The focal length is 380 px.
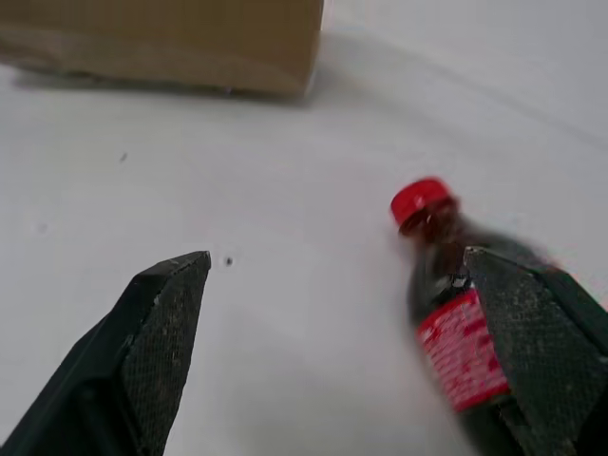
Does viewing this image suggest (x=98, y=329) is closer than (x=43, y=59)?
Yes

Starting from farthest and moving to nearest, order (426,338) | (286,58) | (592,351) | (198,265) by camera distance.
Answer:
(286,58)
(426,338)
(198,265)
(592,351)

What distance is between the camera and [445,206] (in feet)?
0.565

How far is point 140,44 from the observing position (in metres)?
0.229

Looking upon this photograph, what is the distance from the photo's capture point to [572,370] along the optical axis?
6.3cm

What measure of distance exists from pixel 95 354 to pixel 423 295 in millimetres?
126

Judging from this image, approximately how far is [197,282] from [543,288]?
76mm

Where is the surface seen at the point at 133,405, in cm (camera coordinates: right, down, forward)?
(-2.7, 2.9, 6.1)

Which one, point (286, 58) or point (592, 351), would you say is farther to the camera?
point (286, 58)

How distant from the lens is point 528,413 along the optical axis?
75mm

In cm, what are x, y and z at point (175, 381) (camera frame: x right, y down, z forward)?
(-2.6, 3.2, 7.7)

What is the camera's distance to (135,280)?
0.076m

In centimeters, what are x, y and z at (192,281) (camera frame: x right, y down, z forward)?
(-2.6, 1.3, 9.0)

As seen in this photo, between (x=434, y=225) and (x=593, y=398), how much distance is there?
11.4cm

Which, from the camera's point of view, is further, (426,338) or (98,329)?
(426,338)

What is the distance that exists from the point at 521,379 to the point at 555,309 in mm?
19

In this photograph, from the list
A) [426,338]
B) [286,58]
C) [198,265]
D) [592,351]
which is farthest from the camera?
[286,58]

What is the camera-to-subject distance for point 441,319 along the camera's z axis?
140 millimetres

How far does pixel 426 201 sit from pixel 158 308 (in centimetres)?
13.5

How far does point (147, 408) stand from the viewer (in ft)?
0.213

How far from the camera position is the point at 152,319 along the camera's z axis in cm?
6.8

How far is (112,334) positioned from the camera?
0.063 m

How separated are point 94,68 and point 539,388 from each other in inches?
11.65
